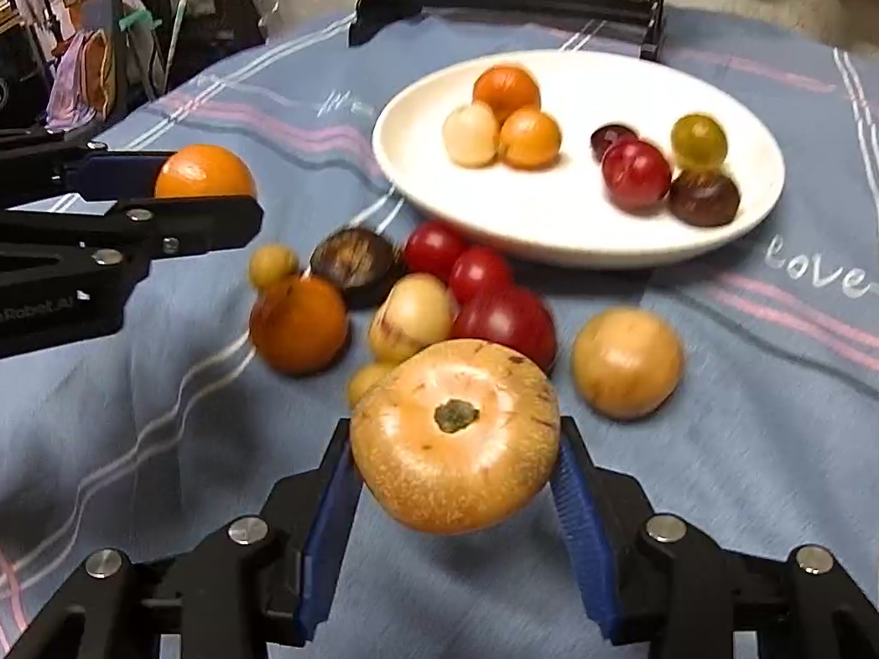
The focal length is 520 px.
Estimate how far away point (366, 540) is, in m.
0.166
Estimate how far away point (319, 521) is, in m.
0.079
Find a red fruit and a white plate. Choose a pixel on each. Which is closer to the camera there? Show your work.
Red fruit: pixel (515, 319), depth ≈ 19.3 cm
White plate: pixel (557, 216), depth ≈ 27.6 cm
Comparison: 19.3 < 27.6
Answer: red fruit
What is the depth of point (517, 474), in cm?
9.7
